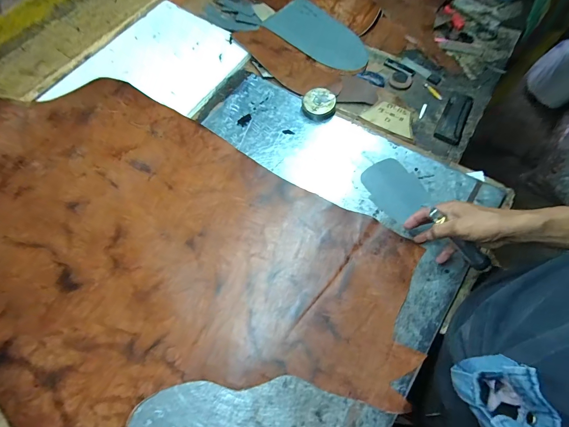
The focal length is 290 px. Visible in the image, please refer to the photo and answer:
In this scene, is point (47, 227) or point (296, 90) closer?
point (47, 227)

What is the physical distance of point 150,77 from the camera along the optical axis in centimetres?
72.7

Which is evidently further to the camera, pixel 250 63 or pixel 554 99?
pixel 554 99

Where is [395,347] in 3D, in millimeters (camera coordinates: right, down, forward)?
(182, 218, 474)

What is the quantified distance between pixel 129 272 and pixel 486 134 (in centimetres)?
197.1

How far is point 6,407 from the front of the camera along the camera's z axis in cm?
46.5

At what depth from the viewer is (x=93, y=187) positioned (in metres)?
0.611

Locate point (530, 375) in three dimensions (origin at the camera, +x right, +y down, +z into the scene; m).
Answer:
(0.203, 0.134, 0.239)

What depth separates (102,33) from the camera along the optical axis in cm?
74.8

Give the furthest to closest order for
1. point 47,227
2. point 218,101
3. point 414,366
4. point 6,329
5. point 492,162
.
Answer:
point 492,162, point 218,101, point 47,227, point 6,329, point 414,366

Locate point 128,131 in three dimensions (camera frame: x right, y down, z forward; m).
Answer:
(-0.350, -0.185, 0.660)

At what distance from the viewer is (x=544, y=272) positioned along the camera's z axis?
1.146 ft

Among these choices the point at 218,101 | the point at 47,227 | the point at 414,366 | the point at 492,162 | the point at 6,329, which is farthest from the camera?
the point at 492,162

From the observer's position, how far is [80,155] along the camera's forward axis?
2.094 ft

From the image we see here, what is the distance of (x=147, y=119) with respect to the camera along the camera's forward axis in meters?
0.677

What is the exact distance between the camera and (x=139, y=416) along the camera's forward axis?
452 millimetres

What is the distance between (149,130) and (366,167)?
484 mm

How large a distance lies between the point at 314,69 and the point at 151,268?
0.599 metres

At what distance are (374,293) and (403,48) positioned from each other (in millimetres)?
688

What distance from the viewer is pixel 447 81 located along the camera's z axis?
73.5 cm

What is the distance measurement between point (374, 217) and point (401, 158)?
149 millimetres

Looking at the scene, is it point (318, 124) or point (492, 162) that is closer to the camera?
point (318, 124)

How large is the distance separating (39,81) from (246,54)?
19.13 inches
